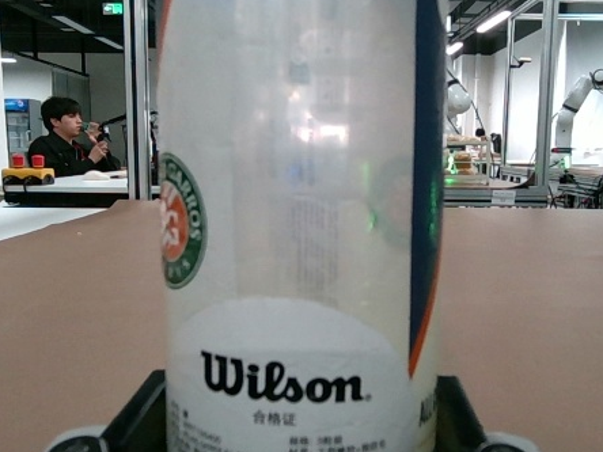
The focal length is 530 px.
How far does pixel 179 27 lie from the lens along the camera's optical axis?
11.1 cm

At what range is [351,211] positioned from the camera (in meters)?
0.11

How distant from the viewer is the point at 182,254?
0.391ft

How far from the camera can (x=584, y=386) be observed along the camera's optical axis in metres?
0.30

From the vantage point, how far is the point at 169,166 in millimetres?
120

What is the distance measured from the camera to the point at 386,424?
11.6 cm

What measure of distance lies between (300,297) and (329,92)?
42mm

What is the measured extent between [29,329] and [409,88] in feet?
1.27

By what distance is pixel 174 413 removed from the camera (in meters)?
0.13

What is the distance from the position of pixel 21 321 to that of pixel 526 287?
17.85 inches

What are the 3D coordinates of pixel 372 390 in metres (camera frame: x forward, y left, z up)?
(0.114, -0.016, -0.035)

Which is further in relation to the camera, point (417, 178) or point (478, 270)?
point (478, 270)

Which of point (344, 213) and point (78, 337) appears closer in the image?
point (344, 213)

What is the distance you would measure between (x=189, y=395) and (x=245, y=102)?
0.07 m

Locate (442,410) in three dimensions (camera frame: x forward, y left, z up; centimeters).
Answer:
(13.6, -3.7, -4.8)

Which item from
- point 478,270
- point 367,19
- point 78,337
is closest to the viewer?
point 367,19

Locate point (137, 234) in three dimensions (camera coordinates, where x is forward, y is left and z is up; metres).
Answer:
(0.802, 0.242, -0.012)

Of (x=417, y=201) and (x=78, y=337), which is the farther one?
(x=78, y=337)

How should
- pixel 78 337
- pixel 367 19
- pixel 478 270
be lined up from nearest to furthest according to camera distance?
pixel 367 19 → pixel 78 337 → pixel 478 270

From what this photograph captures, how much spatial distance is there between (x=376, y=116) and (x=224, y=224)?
3.9 centimetres

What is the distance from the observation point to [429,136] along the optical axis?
0.11m

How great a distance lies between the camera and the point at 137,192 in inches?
47.77

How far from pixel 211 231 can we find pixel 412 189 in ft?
0.14
